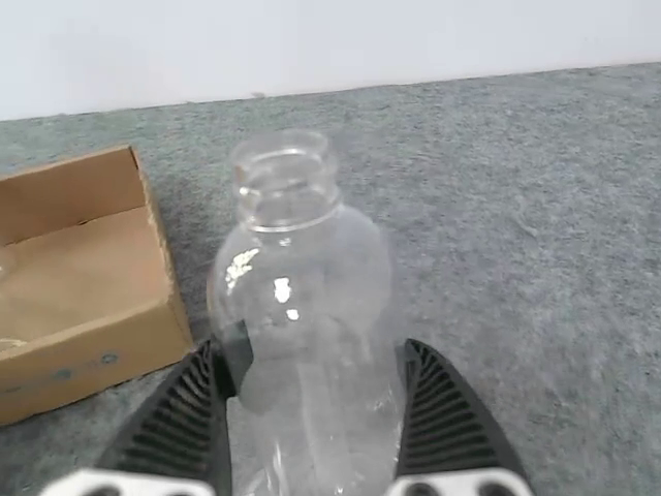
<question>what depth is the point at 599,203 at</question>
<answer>~347 mm.</answer>
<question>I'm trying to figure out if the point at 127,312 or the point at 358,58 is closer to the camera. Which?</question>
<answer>The point at 127,312.</answer>
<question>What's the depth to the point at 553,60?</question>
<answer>~484 mm.</answer>
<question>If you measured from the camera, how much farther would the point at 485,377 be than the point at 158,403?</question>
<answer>~160 mm.</answer>
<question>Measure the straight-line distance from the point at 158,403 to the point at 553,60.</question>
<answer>~518 mm.</answer>
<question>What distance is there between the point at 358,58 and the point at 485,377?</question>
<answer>~338 mm.</answer>
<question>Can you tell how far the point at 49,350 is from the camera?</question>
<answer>~219 mm.</answer>
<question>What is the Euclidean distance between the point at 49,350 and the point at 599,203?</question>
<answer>~363 mm.</answer>
